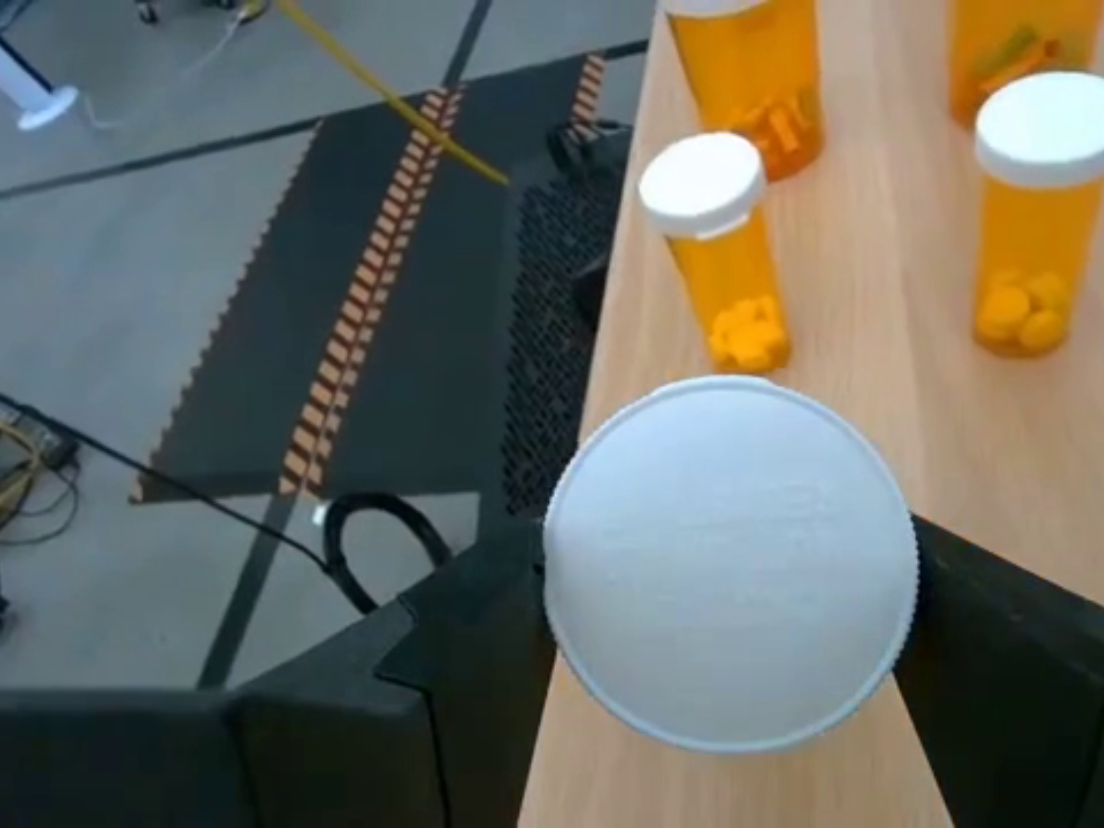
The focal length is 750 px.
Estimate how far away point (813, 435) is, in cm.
9.4
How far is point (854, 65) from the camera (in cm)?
25.5
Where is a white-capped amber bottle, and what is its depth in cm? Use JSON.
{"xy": [1056, 123], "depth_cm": 13.7}
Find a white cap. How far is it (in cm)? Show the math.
Position in the image: (727, 537)
Edge pixels: (596, 434), (862, 700)
Span in the image = sqrt((862 - 596)**2 + (700 - 434)**2) = 376 px
Physical span ~ 4.6 cm
Depth = focal length * physical span / span in the image = 750 * 4.6 / 376 = 9.2 cm
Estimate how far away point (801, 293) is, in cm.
20.5
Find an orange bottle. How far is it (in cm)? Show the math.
Position in the image: (744, 37)
Edge pixels: (693, 92), (817, 83)
Span in the image = sqrt((817 - 693)**2 + (92 - 83)**2) = 124 px
Physical span ~ 3.7 cm
Depth = focal length * physical span / span in the image = 750 * 3.7 / 124 = 22.4 cm
